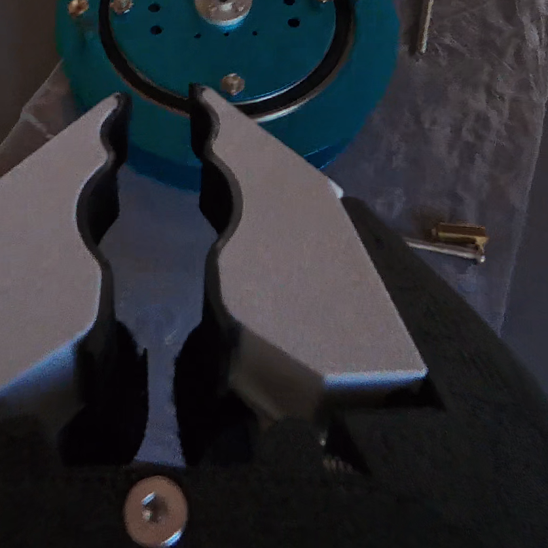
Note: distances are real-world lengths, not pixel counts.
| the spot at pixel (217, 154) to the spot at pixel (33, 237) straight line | 4 centimeters |
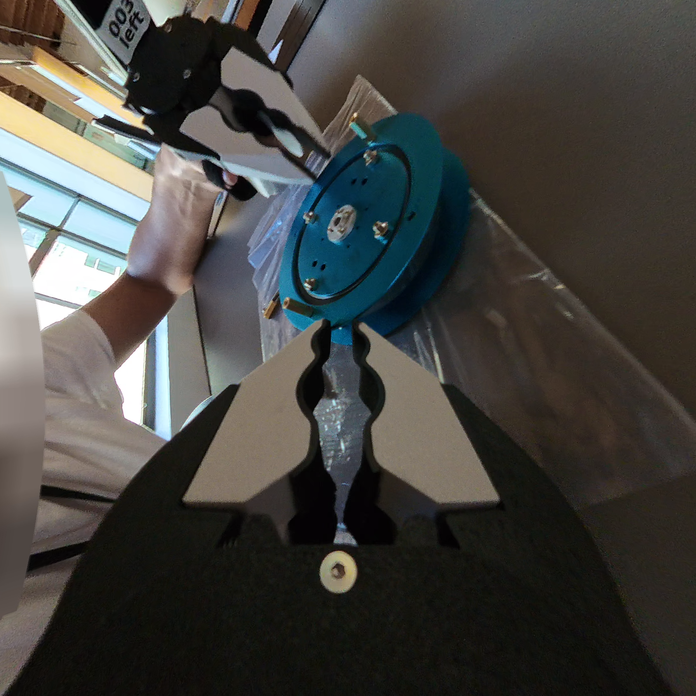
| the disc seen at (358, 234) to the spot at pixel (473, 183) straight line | 6 centimeters |
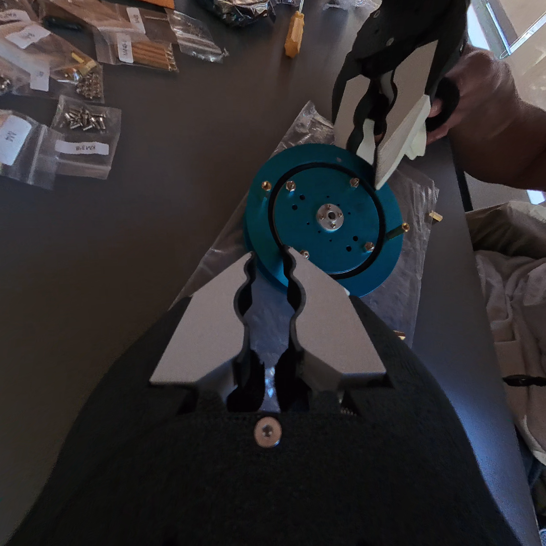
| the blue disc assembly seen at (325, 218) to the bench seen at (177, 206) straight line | 11 centimeters |
